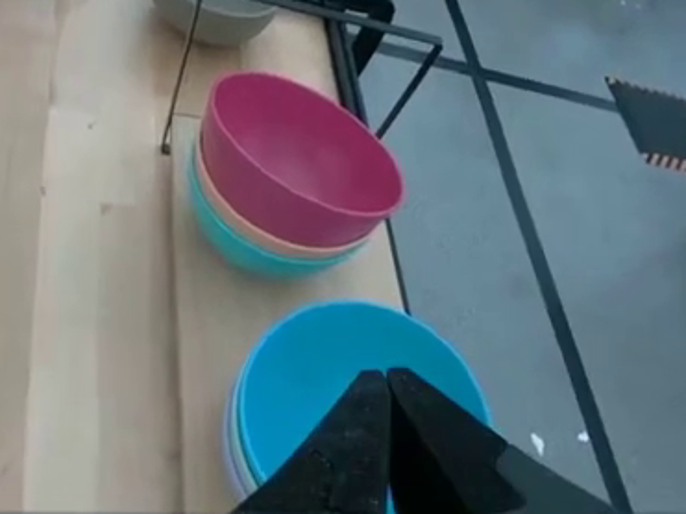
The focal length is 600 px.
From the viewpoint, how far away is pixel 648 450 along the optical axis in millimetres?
1739

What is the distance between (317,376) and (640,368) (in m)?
1.812

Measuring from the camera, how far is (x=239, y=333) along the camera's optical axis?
451 millimetres

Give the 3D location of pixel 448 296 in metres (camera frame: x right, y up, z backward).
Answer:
(0.299, -0.116, -1.727)

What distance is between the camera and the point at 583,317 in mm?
1909

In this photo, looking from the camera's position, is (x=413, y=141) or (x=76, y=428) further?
(x=413, y=141)

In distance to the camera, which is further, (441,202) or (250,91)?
(441,202)

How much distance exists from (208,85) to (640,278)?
193.3 centimetres

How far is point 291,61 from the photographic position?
688mm

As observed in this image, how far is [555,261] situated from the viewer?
1.988m

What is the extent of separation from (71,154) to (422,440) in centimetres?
51.7

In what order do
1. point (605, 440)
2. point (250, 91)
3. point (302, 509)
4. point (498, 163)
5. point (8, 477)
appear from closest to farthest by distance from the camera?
1. point (302, 509)
2. point (8, 477)
3. point (250, 91)
4. point (605, 440)
5. point (498, 163)

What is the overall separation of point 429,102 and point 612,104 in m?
0.997

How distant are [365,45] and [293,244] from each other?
0.494 meters

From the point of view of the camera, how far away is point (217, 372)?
0.430m

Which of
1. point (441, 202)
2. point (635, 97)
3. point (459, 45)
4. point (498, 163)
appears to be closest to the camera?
point (441, 202)

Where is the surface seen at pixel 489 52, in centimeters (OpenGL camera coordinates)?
(58.1, 81.4, -246.5)

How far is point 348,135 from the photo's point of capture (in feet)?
1.530

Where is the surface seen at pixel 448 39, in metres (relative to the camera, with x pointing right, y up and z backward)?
(0.406, 0.841, -2.393)

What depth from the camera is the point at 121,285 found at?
18.67 inches

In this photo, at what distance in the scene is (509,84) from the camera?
94.99 inches

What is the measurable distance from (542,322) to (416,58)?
42.31 inches

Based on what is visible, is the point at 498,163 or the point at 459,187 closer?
the point at 459,187
